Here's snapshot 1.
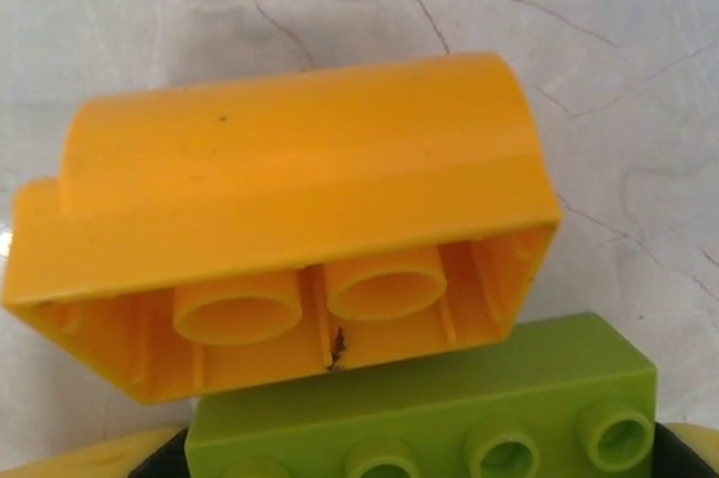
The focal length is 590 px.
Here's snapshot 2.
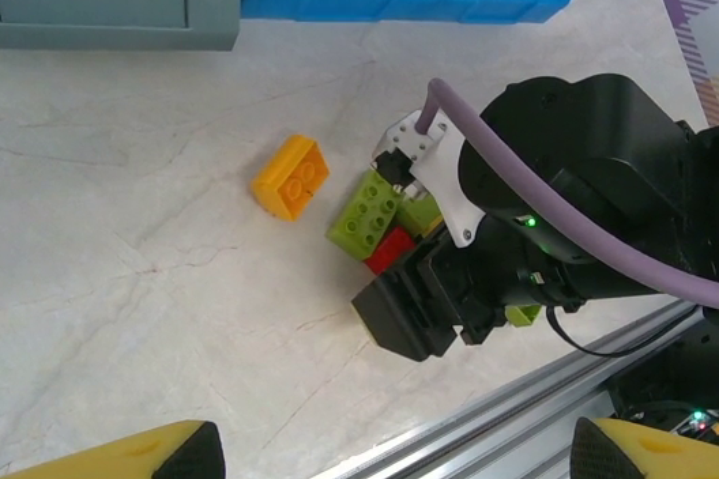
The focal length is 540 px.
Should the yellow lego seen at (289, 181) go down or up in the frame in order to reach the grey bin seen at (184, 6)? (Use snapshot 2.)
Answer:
Up.
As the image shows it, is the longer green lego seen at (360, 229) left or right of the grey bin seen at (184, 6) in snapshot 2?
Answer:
Right.
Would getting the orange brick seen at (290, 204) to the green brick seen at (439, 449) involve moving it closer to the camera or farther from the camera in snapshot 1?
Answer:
Farther.
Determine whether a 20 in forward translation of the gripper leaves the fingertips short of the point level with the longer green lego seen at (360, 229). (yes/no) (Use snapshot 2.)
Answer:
No.
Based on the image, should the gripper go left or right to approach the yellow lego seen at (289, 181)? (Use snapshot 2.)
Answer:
Left.
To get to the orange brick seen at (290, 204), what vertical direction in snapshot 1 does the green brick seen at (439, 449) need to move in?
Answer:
Up.
